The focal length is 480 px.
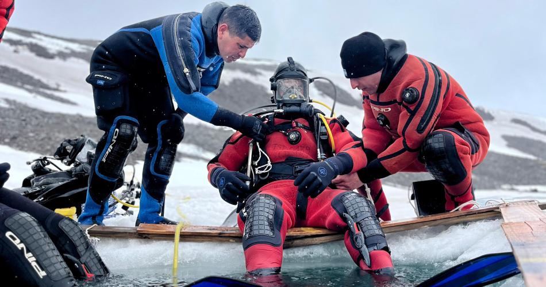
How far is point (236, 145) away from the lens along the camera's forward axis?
3834 mm

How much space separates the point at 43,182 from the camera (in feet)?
15.0

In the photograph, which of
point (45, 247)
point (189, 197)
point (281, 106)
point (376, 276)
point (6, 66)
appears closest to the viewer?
point (45, 247)

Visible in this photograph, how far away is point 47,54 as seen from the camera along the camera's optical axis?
27781 millimetres

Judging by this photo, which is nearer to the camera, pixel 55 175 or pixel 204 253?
pixel 204 253

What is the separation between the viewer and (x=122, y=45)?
12.0 ft

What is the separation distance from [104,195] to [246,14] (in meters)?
1.75

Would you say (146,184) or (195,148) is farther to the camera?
(195,148)

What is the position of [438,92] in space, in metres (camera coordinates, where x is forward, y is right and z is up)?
(3.50, 1.20, 0.37)

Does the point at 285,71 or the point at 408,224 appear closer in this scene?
the point at 408,224

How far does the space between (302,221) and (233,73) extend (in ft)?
97.2

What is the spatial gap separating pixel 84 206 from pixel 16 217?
1664 mm

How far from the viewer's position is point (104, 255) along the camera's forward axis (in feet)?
10.5

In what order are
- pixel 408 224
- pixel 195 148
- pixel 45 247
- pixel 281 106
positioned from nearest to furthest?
pixel 45 247 → pixel 408 224 → pixel 281 106 → pixel 195 148

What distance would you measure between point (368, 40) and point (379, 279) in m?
1.75

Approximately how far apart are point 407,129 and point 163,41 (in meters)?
1.88

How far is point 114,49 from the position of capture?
12.0ft

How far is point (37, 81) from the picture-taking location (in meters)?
23.0

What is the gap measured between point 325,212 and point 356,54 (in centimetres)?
116

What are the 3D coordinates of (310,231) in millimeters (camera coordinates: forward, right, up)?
(3211, 248, -588)

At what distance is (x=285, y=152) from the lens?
3.69m

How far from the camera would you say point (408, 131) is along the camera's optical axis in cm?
350

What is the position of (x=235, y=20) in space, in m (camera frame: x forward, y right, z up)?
(3.46, -0.27, 0.89)
